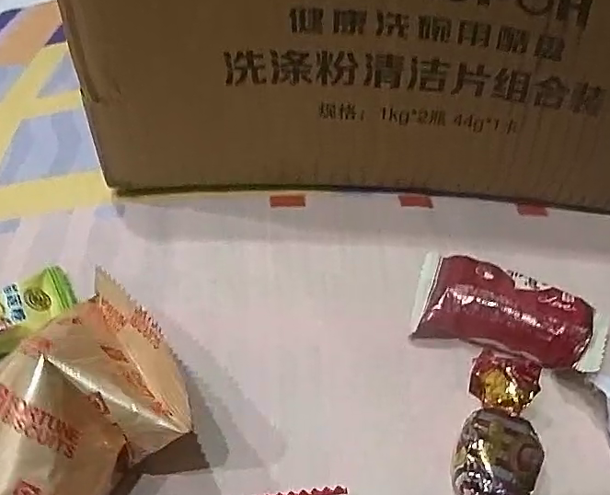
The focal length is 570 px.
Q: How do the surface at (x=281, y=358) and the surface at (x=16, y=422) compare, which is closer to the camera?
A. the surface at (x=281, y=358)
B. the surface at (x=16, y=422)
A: B. the surface at (x=16, y=422)
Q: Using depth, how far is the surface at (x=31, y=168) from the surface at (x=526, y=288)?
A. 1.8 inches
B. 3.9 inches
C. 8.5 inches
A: C. 8.5 inches
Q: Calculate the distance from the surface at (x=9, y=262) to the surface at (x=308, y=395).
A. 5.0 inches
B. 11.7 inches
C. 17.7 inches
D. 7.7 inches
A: A. 5.0 inches
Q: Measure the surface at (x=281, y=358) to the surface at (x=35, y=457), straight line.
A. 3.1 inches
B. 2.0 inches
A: A. 3.1 inches
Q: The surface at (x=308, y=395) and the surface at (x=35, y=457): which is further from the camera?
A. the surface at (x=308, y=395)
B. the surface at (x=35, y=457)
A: A. the surface at (x=308, y=395)
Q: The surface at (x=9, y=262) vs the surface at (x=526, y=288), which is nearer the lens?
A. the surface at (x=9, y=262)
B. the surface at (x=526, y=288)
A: B. the surface at (x=526, y=288)
